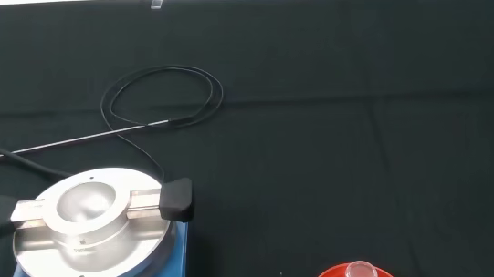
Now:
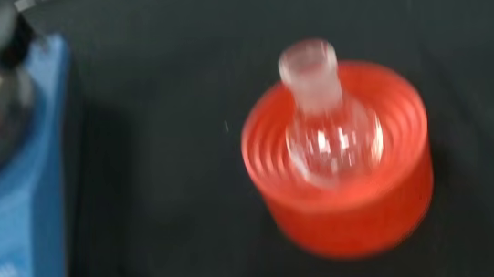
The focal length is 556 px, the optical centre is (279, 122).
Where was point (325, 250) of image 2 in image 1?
out of view
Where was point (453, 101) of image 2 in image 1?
out of view
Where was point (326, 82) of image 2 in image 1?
out of view
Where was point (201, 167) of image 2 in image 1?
out of view
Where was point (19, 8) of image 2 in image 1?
[133, 130]
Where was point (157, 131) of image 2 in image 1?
[233, 263]
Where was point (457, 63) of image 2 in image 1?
[430, 273]
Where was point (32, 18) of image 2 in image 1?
[144, 143]
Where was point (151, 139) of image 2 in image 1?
[228, 268]
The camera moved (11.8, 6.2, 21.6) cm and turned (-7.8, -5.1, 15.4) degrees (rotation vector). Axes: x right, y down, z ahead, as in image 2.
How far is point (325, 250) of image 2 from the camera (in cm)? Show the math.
Match in image 1: out of view, so can't triangulate
Depth by eye ≈ 28.6 cm
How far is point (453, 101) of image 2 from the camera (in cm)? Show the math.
Match in image 1: out of view, so can't triangulate
Depth by eye ≈ 33.4 cm
